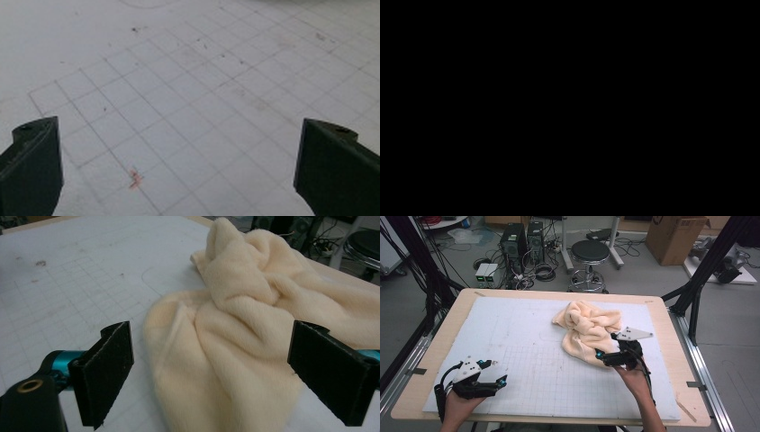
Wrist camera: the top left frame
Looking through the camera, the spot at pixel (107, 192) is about 15.7 cm away.
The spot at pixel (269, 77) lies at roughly 23.0 cm from the camera.
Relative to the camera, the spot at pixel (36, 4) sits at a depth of 27.5 cm.
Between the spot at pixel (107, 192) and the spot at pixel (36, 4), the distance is 20.5 cm.
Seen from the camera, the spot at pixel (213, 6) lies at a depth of 29.1 cm.
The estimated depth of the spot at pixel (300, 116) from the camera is 20.7 cm.
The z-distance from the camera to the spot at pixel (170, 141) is 18.4 cm.
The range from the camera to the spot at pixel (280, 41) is 26.0 cm.
